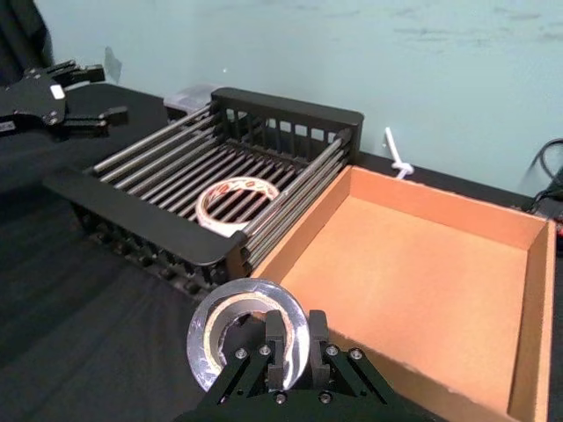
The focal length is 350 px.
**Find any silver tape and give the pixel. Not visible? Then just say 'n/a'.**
255,290

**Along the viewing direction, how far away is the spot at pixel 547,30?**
321 mm.

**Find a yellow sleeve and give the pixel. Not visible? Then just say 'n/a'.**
n/a

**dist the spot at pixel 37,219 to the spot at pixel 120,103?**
374 mm.

